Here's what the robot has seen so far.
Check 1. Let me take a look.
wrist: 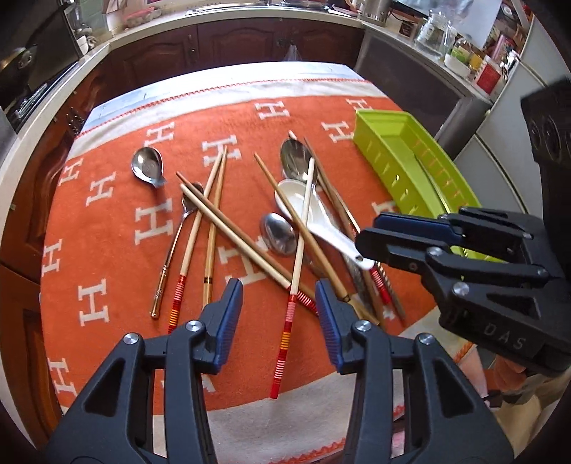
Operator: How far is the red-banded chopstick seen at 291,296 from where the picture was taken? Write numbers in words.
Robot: seventeen centimetres
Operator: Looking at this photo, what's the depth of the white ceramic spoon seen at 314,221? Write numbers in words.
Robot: twenty-one centimetres
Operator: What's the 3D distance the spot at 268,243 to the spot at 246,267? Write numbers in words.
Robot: three centimetres
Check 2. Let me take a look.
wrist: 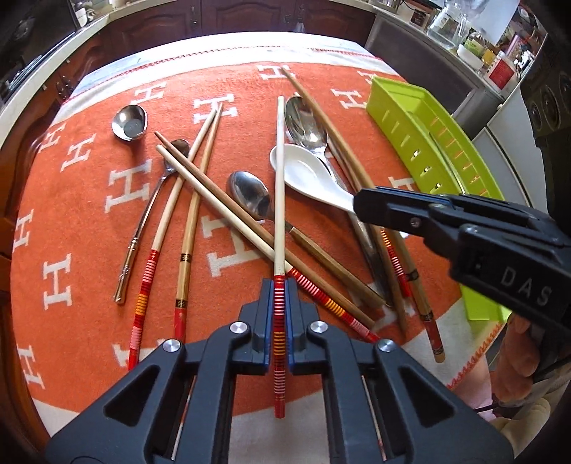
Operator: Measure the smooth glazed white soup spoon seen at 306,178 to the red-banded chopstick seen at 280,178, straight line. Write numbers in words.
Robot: four centimetres
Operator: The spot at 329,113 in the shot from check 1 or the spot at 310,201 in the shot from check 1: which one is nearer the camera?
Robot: the spot at 310,201 in the shot from check 1
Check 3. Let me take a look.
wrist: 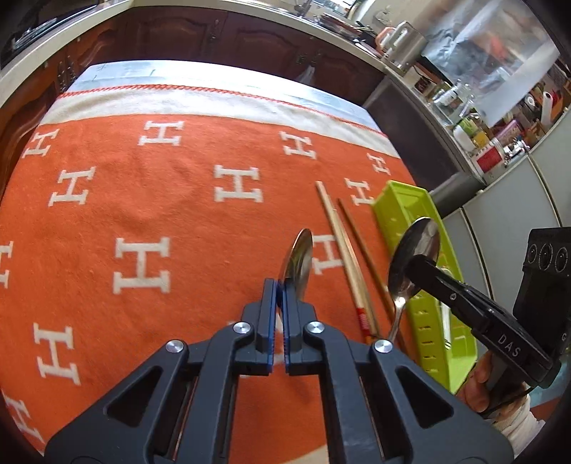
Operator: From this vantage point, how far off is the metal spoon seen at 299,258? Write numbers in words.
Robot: twelve centimetres
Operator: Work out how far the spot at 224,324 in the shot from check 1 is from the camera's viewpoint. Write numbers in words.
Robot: eight centimetres
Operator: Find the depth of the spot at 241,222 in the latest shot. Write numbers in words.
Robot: nineteen centimetres
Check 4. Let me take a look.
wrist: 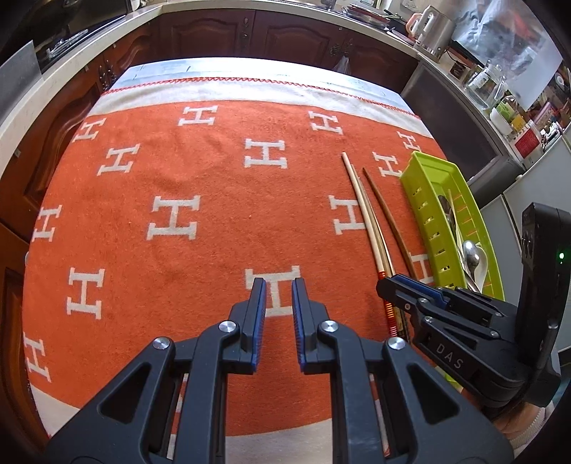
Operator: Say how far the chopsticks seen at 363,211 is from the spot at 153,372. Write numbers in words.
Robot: twenty-two centimetres
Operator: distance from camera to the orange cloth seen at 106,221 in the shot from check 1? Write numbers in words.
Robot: twenty centimetres
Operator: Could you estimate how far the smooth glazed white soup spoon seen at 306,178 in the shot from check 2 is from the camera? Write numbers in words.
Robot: seventeen centimetres
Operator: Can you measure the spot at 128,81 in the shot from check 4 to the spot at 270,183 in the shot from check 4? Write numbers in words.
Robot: thirty-seven centimetres
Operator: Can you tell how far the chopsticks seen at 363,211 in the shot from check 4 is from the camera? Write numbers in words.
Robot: twenty-two centimetres
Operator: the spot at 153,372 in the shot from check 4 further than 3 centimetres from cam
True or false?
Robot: true
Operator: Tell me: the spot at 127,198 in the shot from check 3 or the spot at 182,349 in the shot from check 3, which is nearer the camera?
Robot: the spot at 182,349 in the shot from check 3
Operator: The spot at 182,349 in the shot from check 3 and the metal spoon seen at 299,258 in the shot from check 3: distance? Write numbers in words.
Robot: eight centimetres
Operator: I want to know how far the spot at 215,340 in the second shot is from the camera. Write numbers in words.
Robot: seven centimetres
